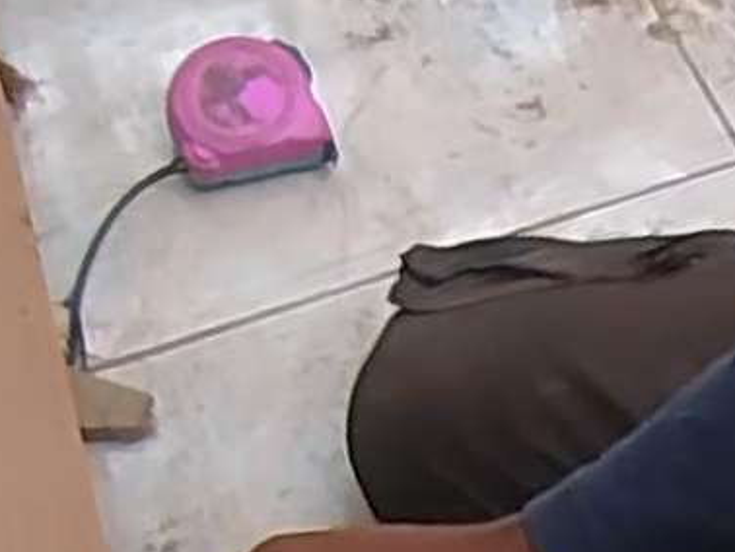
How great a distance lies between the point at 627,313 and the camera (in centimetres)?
54.6

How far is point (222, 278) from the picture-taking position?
730mm

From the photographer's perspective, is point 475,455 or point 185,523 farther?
point 185,523

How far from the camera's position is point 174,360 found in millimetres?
713

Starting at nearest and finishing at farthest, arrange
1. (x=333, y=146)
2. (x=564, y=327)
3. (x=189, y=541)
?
1. (x=564, y=327)
2. (x=189, y=541)
3. (x=333, y=146)

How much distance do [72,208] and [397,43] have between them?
20.6 centimetres

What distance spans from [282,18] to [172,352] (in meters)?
0.217

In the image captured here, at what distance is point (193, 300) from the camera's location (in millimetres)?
726

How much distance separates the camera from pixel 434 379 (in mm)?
575

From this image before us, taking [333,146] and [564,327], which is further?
[333,146]

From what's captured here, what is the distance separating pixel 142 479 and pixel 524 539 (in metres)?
0.344

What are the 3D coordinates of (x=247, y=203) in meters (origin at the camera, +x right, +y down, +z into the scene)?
(-0.063, -0.039, 0.748)

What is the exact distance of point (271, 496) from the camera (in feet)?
2.247

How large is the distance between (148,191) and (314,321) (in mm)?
113

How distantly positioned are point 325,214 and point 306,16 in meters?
0.134

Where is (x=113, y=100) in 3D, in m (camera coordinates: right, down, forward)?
(-0.140, -0.097, 0.779)

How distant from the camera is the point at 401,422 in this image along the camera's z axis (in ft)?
1.882

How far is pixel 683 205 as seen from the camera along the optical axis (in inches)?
30.05

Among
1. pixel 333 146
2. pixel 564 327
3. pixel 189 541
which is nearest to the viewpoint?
pixel 564 327

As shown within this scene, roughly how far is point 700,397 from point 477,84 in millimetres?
450

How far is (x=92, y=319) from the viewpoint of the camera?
0.720 m

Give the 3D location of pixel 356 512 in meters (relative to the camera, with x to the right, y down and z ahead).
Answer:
(-0.005, 0.114, 0.687)

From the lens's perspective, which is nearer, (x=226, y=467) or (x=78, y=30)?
(x=226, y=467)
